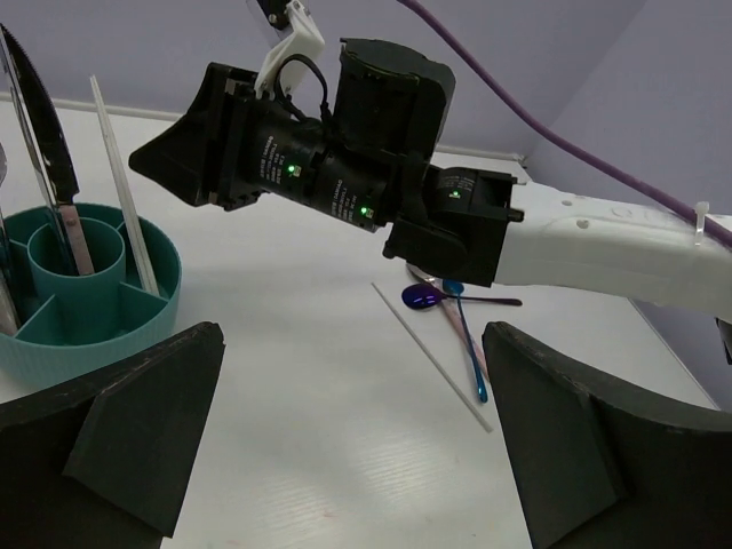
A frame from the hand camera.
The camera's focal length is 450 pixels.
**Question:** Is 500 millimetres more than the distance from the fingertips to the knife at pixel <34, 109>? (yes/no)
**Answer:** Yes

